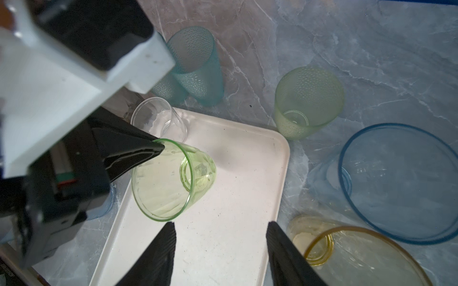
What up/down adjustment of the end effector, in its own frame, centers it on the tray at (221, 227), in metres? down 0.155 meters
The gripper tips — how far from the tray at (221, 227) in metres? 0.192 meters
